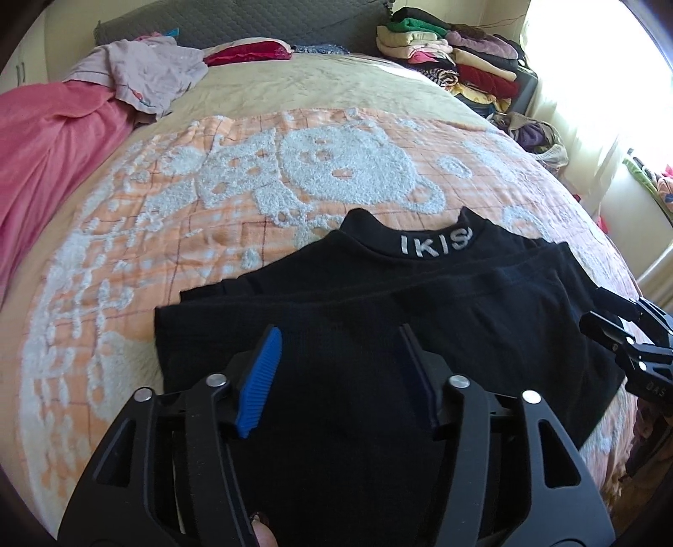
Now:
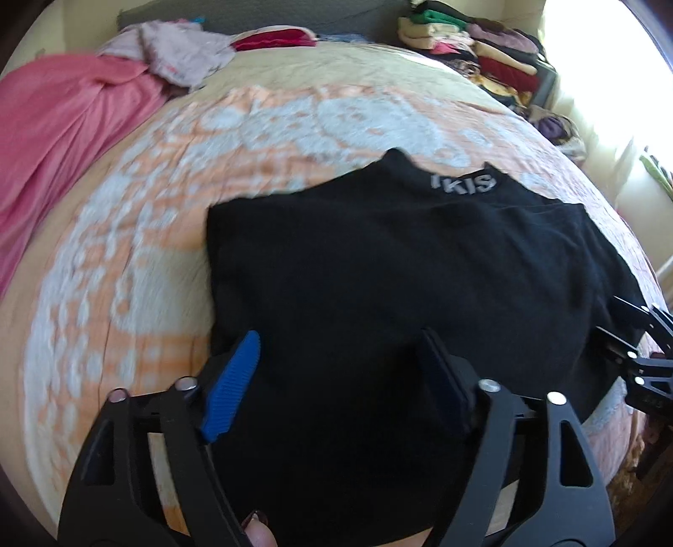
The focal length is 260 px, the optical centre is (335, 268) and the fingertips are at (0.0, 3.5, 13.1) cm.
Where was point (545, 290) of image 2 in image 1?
[519, 373]
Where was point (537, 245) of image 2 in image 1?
[513, 313]
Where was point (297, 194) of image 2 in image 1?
[250, 278]
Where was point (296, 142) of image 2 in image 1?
[254, 195]
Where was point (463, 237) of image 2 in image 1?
[430, 326]
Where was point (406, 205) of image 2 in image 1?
[370, 285]
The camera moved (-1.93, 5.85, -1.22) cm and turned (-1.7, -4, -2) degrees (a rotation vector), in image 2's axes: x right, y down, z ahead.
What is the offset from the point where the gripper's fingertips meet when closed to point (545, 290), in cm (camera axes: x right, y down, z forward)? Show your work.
In image 1: (519, 373)
Lens distortion: too large to triangulate
Depth ~ 14.8 cm
Right of the camera ~ 15.8 cm
Down from the camera ~ 1.7 cm
Offset = (right, down, depth) - fingertips = (15.8, 1.7, 14.8) - (0.0, 3.5, 13.1) = (15.8, -1.8, 1.7) cm
Between the fingers? no
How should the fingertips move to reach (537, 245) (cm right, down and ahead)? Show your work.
In image 1: (513, 313)
Lens distortion: too large to triangulate
Depth ~ 17.5 cm
Right of the camera ~ 17.5 cm
Down from the camera ~ -2.0 cm
Offset = (right, down, depth) - fingertips = (17.5, -2.0, 17.5) - (0.0, 3.5, 13.1) = (17.5, -5.5, 4.4) cm
Between the fingers? no
